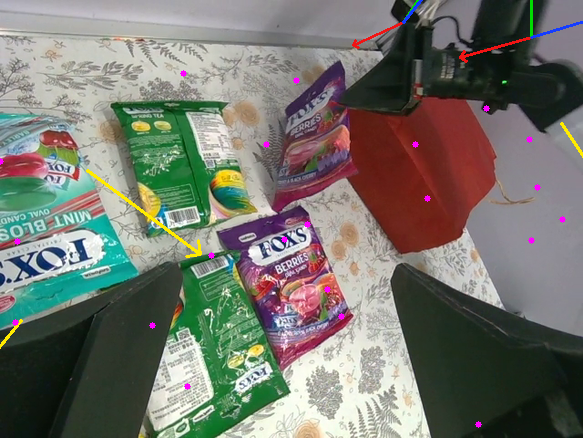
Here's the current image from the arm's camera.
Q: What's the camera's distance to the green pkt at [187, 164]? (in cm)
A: about 39.0 centimeters
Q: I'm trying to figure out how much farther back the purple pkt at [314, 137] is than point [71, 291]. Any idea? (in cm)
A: about 15.4 centimeters
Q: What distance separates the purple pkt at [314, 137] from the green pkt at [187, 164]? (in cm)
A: about 16.4 centimeters
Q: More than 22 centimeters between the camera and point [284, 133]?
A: yes
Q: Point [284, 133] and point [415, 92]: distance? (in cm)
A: about 20.3 centimeters
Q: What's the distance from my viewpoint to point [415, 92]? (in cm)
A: about 41.2 centimeters
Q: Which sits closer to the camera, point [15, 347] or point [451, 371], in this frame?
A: point [15, 347]
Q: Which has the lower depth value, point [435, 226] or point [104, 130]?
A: point [104, 130]
